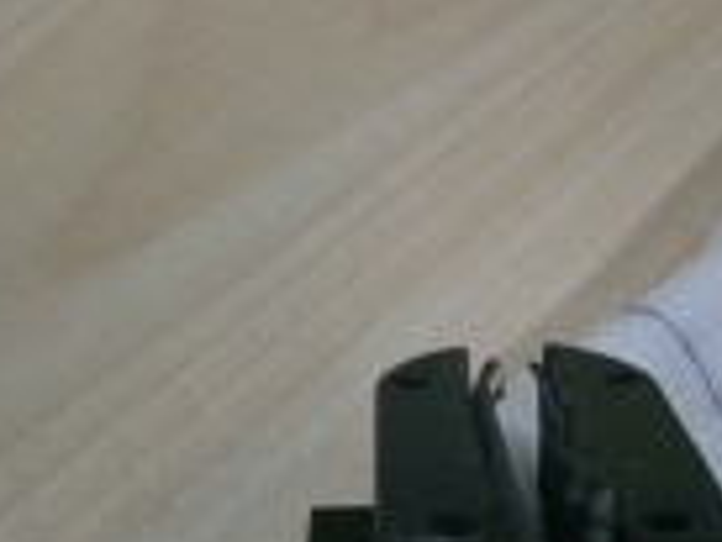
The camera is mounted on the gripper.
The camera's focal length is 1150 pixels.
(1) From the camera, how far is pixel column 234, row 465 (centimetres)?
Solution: 12.2 cm
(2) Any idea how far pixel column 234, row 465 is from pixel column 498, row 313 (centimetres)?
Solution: 3.6 cm
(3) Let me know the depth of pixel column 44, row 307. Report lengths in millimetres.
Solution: 132 mm
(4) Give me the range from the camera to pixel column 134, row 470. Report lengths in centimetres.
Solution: 12.2 cm
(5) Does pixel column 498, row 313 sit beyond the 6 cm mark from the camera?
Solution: yes
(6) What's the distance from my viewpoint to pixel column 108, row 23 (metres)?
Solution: 0.156 m
